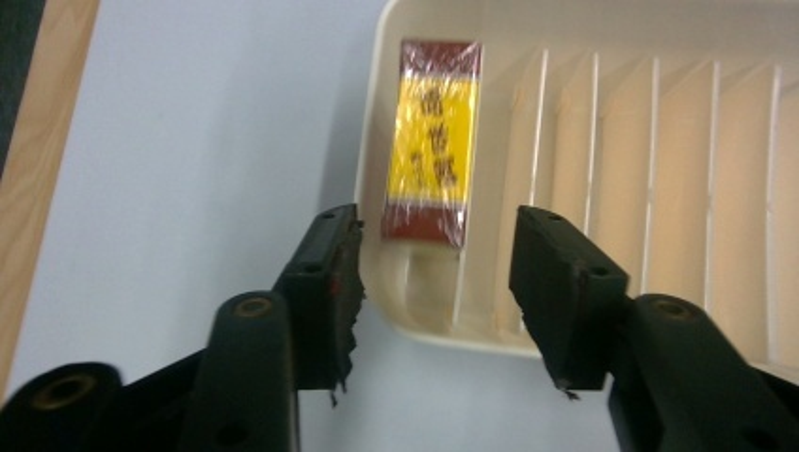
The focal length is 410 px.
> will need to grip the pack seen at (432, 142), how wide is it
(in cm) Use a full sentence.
Side to side, the width of the pack seen at (432, 142) is about 2.2 centimeters.
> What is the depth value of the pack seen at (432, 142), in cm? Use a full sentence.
The distance from the camera to the pack seen at (432, 142) is 11.7 centimeters.
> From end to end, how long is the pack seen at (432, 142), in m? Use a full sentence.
The longest side of the pack seen at (432, 142) is approximately 0.059 meters.
